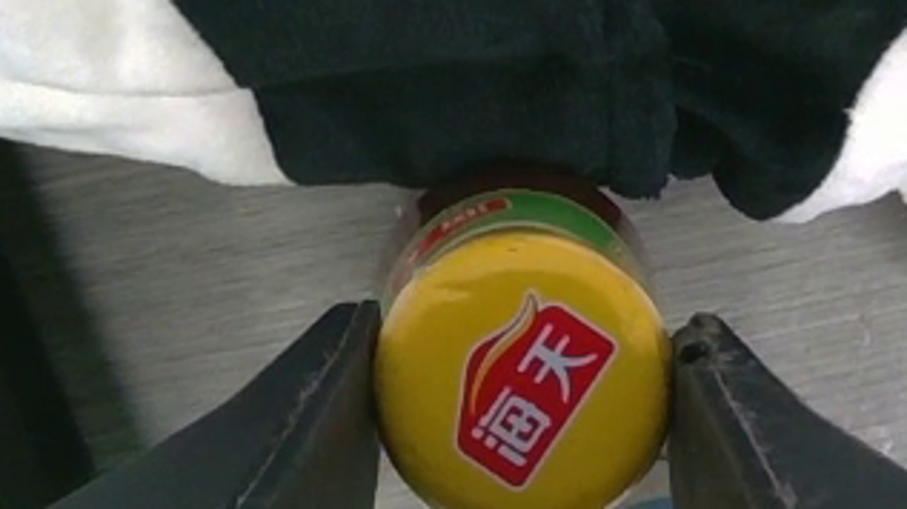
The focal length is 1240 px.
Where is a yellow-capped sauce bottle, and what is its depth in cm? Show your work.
Location: (519, 364)
Endpoints: (379, 351), (668, 351)
Apparent span = 668 - 379 = 289 px
Physical span ≈ 3.1 cm
Depth = focal length * physical span / apparent span = 1240 * 3.1 / 289 = 13.3 cm
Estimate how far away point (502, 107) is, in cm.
21.7
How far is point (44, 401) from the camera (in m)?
0.30
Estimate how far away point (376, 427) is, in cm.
13.3
